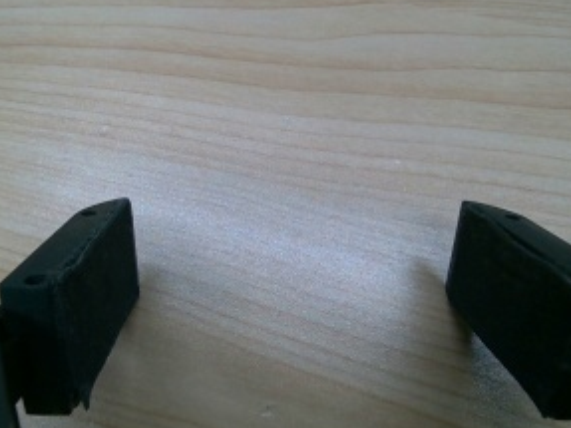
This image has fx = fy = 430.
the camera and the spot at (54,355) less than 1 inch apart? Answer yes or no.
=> No
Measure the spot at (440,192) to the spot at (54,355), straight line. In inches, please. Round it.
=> ~4 inches
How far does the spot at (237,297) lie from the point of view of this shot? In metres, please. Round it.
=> ~0.10 metres
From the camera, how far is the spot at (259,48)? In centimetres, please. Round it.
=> ~14 centimetres
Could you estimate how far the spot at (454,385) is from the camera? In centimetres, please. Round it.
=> ~10 centimetres
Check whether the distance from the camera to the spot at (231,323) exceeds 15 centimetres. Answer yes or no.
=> No
